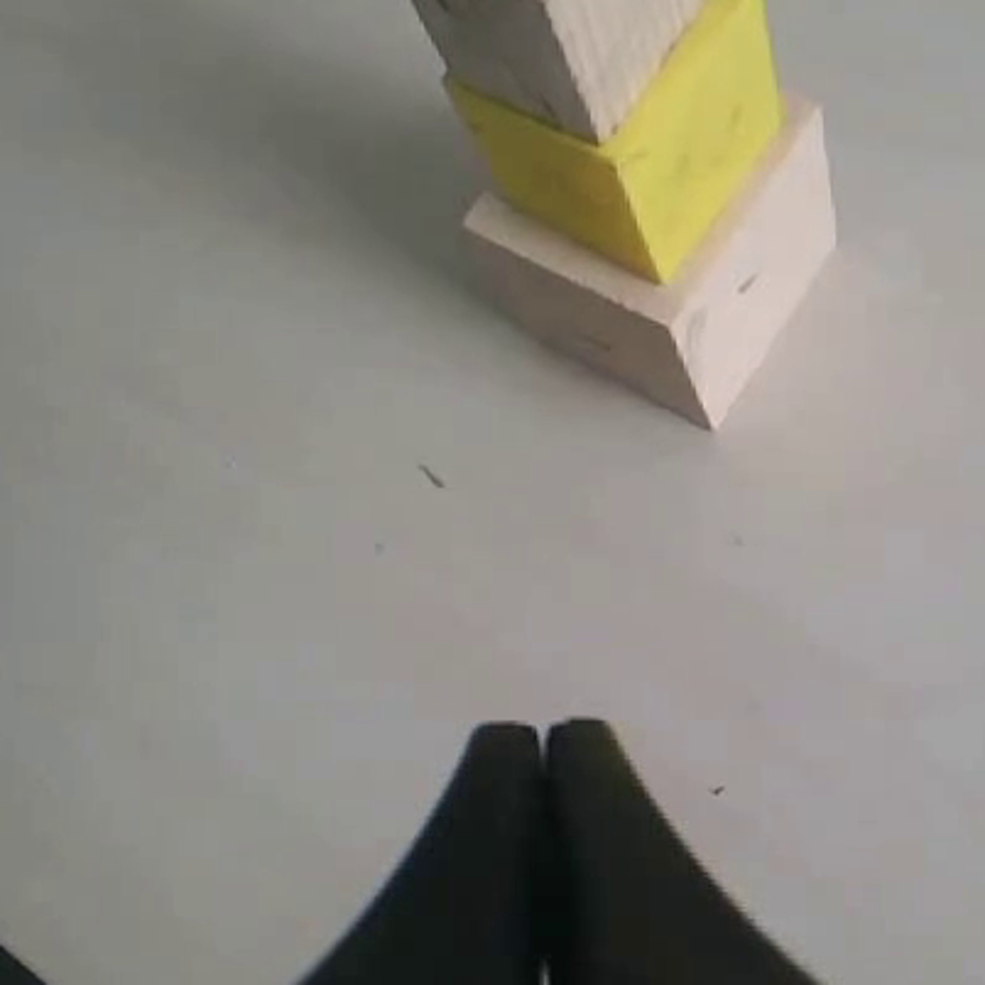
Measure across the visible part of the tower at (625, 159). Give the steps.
Real size ≈ 10.5 cm
Opposite edges: (476, 203), (812, 105)
Size in pixels = √((812 − 476)² + (203 − 105)²) = 350 px
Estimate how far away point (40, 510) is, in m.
0.498
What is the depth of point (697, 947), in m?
0.078
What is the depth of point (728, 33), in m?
0.304
